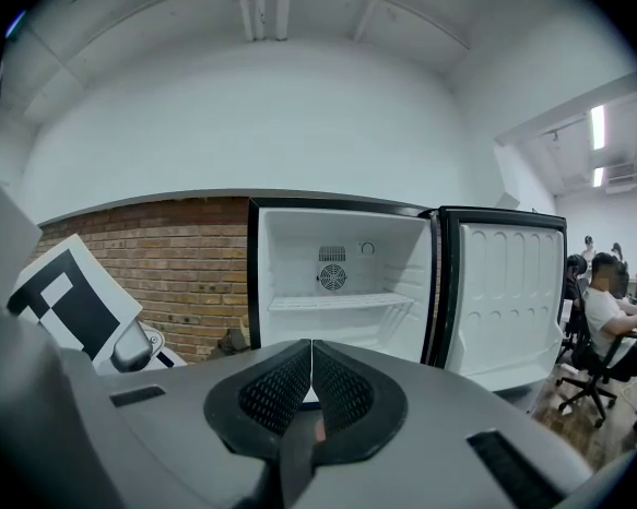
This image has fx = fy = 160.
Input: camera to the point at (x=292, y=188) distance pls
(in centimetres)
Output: about 72.9 cm
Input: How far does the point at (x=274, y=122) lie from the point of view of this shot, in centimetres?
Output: about 71.2 cm
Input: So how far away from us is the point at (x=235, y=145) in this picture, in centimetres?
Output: about 67.3 cm
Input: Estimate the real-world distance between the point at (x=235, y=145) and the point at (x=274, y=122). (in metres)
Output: about 0.238 m
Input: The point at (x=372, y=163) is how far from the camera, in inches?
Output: about 32.1 in
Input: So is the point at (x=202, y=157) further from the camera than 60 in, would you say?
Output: no
